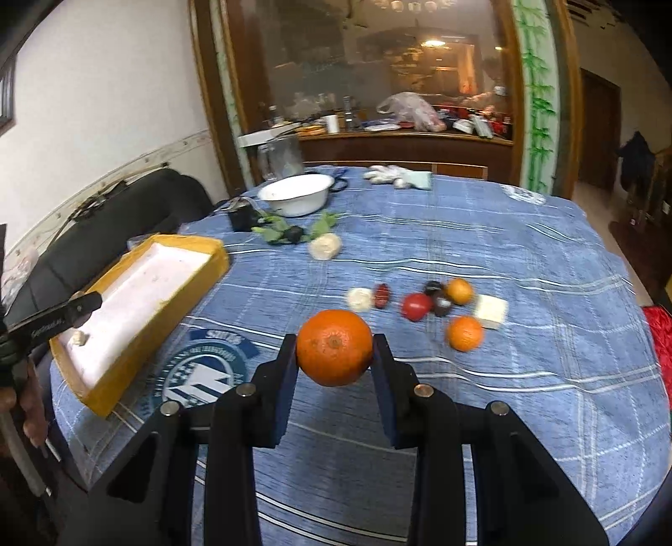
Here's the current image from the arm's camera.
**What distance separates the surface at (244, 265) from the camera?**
about 385 millimetres

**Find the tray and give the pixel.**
(139, 290)

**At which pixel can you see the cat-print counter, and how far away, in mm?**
no cat-print counter in this image

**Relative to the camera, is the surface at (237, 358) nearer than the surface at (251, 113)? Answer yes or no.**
yes

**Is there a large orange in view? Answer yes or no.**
yes

